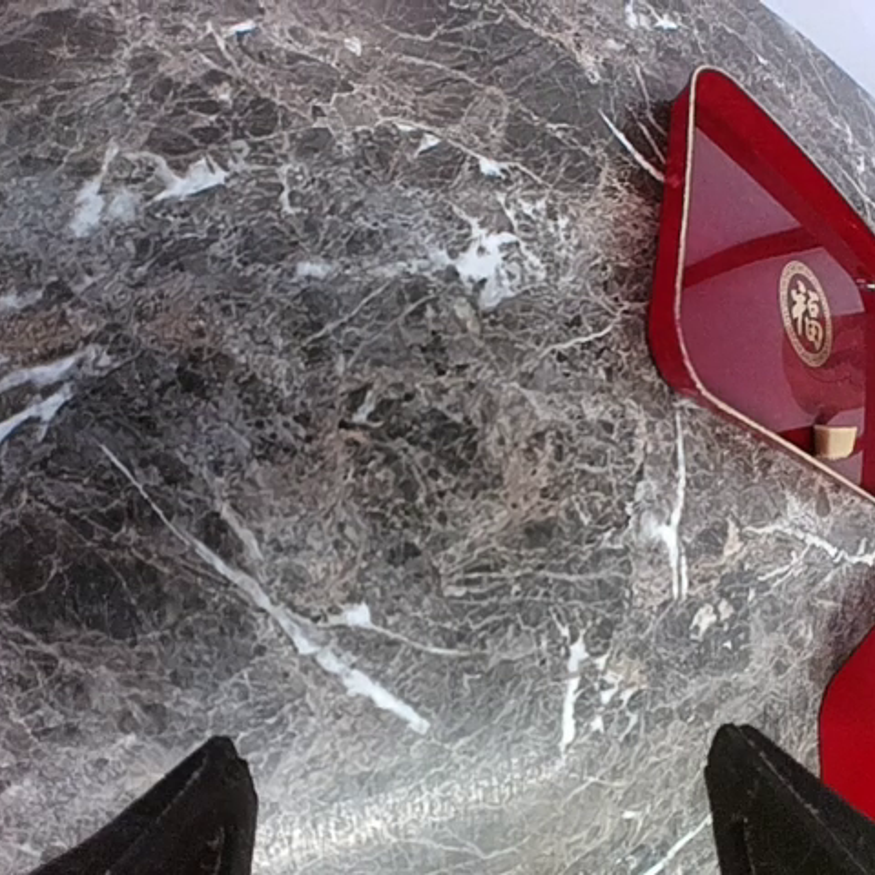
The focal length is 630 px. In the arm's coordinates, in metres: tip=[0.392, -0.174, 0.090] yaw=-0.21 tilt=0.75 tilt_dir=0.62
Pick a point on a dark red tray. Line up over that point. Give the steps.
Dark red tray: pixel (777, 221)
Spot straight below the gripper: (331, 672)
Offset right in the image ≈ 0.224 m
Offset up in the image ≈ 0.184 m
Image right, in the arm's axes = (cos(yaw), sin(yaw)) = (cos(-0.21), sin(-0.21)) = (0.978, -0.208)
Image up, in the arm's axes = (-sin(yaw), cos(yaw)) = (0.208, 0.978)
Move = offset right · image right + offset up · image up = 0.224 · (0.978, -0.208) + 0.184 · (0.208, 0.978) = (0.257, 0.133) m
Goal = tip + move = (0.392, -0.174) + (0.257, 0.133) = (0.649, -0.041) m
Length of the move = √(0.257² + 0.133²) = 0.289 m
Already lined up (within 0.02 m)? 0.289 ≥ 0.02, so no
